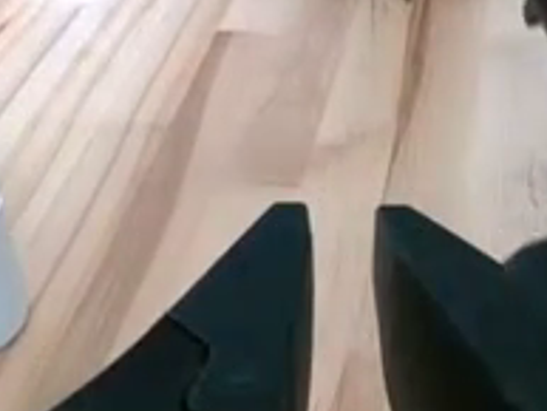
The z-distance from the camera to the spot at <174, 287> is 47.5 cm.
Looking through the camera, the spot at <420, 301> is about 8.4 cm away.
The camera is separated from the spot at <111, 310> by 46.7 cm.
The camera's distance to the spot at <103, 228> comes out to 51.0 cm.
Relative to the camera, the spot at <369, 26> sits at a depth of 63.2 cm.
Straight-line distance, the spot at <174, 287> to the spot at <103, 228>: 6.3 cm.
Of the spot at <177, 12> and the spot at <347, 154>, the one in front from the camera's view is the spot at <347, 154>.
